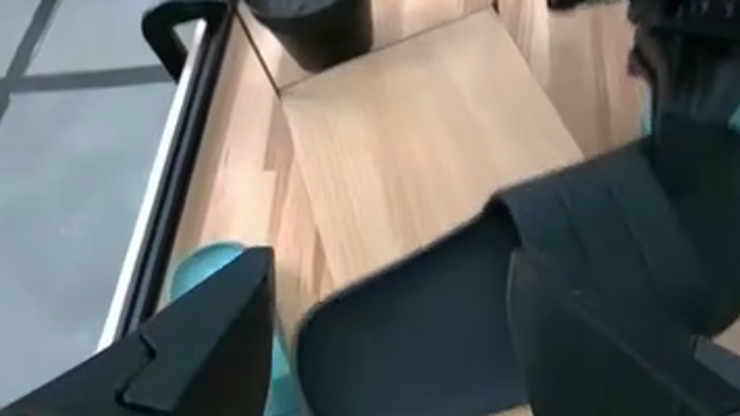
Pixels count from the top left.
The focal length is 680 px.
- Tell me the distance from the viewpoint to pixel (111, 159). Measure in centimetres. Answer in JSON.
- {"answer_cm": 193.6}
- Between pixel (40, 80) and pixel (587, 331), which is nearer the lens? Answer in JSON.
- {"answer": "pixel (587, 331)"}
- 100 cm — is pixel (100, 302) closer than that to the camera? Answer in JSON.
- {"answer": false}
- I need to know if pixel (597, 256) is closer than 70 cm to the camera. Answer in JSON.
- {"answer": true}
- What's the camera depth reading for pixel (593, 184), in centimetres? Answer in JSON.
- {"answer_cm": 31.6}
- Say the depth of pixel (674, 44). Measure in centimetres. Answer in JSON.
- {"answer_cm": 32.6}
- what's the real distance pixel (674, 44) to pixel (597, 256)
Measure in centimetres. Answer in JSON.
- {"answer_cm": 11.3}
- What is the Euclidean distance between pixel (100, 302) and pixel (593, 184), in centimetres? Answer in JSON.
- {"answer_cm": 161.2}
